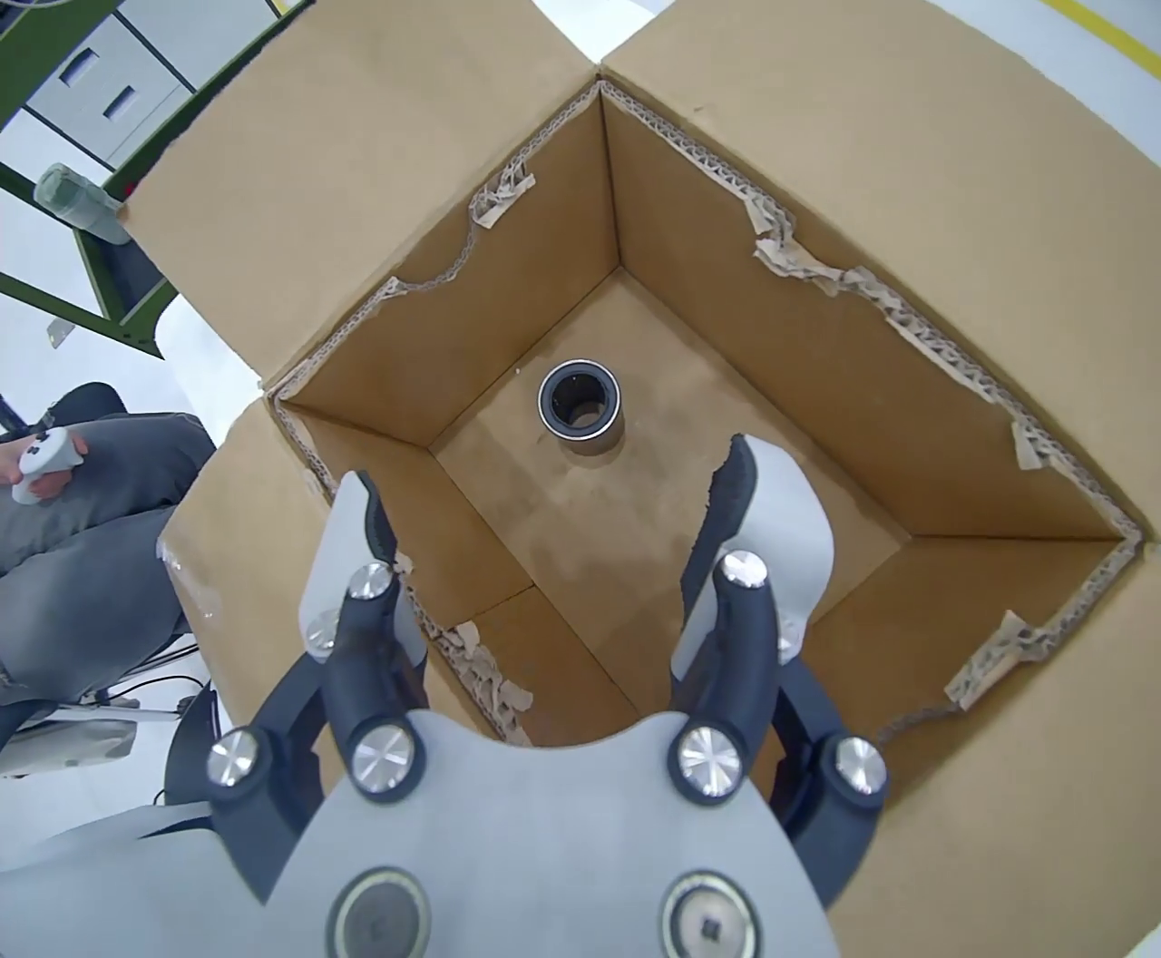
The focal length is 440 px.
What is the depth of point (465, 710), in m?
0.169
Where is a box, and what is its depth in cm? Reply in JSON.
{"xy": [836, 230], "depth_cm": 16.1}
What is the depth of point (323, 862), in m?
0.048
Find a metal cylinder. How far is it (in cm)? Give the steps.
Location: (578, 400)
Opposite edges: (539, 412), (621, 403)
Span in the image = √((621 - 539)² + (412 - 403)²) = 82 px
Physical span ≈ 5.0 cm
Depth = focal length · physical span / span in the image = 440 · 5.0 / 82 = 26.8 cm
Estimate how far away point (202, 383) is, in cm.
41.2
